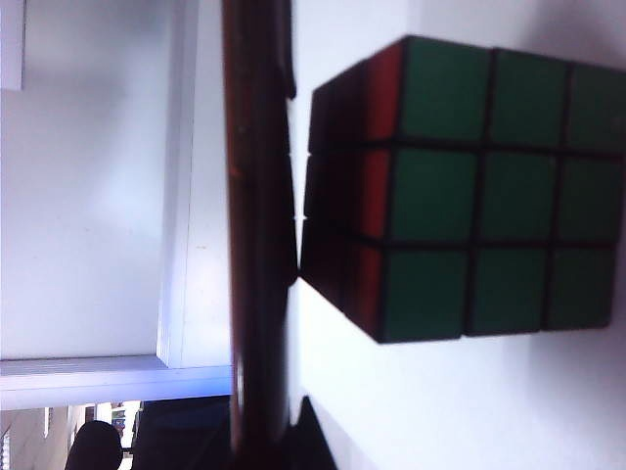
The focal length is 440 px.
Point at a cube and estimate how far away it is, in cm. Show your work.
Pixel: (529, 83)
Edge pixels: (524, 144), (531, 54)
Apparent span = √((531 − 524)² + (144 − 54)²) = 90 px
Actual span ≈ 1.9 cm
Distance from the camera = focal length × actual span ÷ apparent span = 440 × 1.9 ÷ 90 = 9.3 cm
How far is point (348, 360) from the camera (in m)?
0.256
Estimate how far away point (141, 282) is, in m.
0.640
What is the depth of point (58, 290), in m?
0.606
